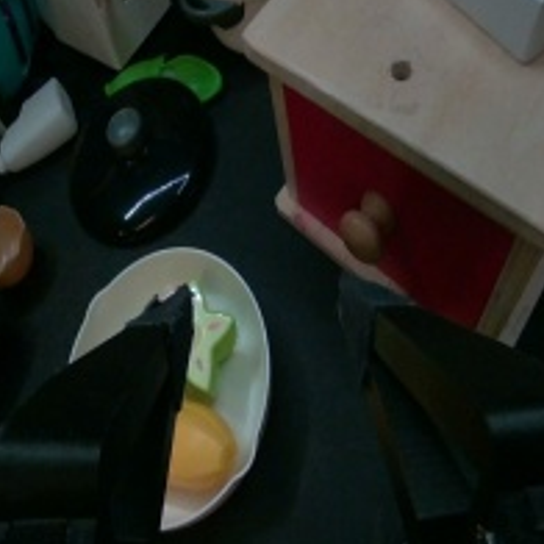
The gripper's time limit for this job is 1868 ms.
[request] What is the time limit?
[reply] 1868 ms
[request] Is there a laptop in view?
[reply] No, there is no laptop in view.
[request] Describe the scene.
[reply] A dark gripper reaches over a black surface, with a white oval dish holding a green item and a yellow-orange rounded item beneath it. A wooden box with a red front and a round wooden knob stands to the right. A shiny black lid, a bright green object and a white object are at the upper left.
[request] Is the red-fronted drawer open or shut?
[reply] The drawer is shut.
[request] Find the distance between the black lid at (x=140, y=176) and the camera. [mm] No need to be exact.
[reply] 311 millimeters
